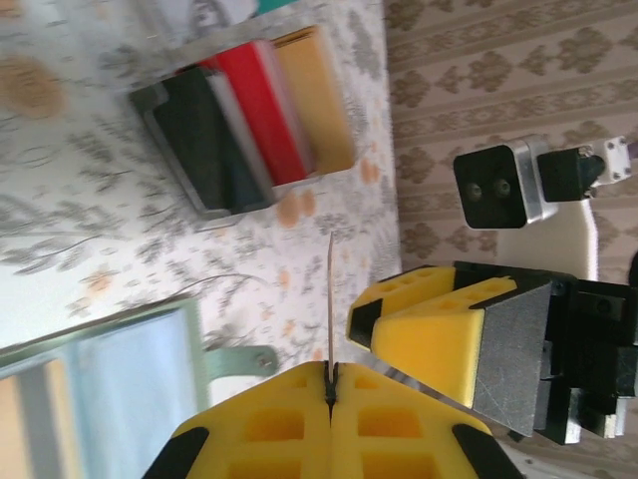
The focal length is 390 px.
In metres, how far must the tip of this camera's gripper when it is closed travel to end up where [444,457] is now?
0.041

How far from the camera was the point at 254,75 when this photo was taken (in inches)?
8.56

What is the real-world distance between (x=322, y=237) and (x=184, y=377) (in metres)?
0.223

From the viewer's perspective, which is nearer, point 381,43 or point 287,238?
point 287,238

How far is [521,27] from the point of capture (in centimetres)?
62.2

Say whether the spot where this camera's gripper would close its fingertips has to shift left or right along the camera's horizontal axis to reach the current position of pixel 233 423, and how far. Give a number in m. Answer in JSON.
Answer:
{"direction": "left", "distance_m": 0.017}

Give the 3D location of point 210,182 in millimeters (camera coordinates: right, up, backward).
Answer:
(-71, 37, -246)

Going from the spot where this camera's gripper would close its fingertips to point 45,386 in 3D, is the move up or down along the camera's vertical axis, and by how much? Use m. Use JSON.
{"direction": "down", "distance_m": 0.032}

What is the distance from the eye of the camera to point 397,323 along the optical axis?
0.146 meters

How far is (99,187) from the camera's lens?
0.682 ft

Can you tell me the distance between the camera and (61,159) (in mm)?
191

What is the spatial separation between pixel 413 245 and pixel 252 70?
22.60 inches

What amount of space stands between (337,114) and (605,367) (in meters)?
0.195

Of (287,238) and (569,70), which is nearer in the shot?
(287,238)

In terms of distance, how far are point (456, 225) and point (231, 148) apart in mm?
550

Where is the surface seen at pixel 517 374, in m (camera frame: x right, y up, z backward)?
(0.073, -0.050, -0.143)

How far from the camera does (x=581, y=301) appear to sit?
0.525ft

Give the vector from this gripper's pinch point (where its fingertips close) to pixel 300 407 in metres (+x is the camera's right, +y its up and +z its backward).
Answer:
(-0.006, 0.005, 0.025)

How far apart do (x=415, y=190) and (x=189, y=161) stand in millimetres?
554

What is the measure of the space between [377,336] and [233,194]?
0.143m

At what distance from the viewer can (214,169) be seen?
0.793 ft

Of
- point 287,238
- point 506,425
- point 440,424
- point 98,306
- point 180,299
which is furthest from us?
point 287,238

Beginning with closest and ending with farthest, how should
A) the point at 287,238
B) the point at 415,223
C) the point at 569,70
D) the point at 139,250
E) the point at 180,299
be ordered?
1. the point at 139,250
2. the point at 180,299
3. the point at 287,238
4. the point at 569,70
5. the point at 415,223

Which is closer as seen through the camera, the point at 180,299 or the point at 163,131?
the point at 163,131

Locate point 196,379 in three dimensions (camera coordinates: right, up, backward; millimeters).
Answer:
(-84, -94, -260)

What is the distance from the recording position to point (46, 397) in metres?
0.174

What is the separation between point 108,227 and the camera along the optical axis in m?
0.212
